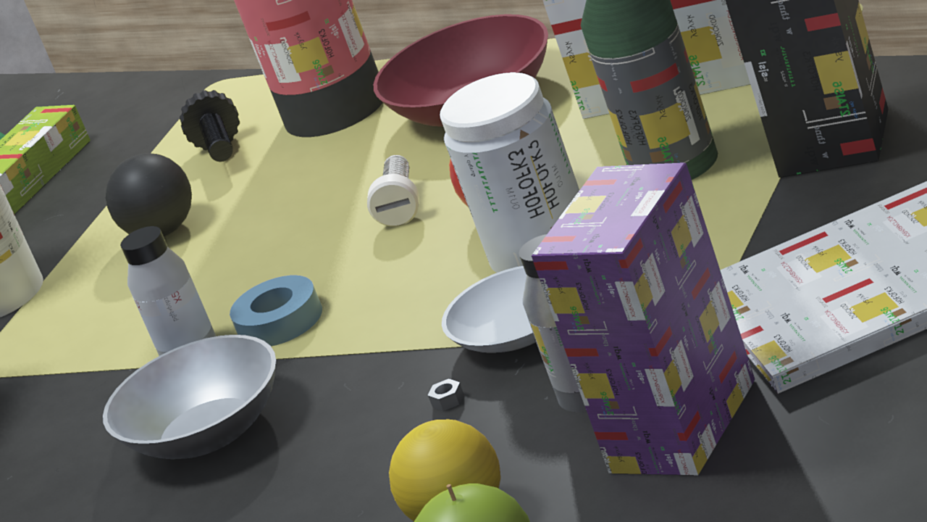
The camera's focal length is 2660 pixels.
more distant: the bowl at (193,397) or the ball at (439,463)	The bowl
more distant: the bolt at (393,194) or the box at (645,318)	The bolt
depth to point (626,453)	1.58 m
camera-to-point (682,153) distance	1.87 m
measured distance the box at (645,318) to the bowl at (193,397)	0.43 m
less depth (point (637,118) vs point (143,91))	Point (637,118)
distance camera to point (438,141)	2.07 m
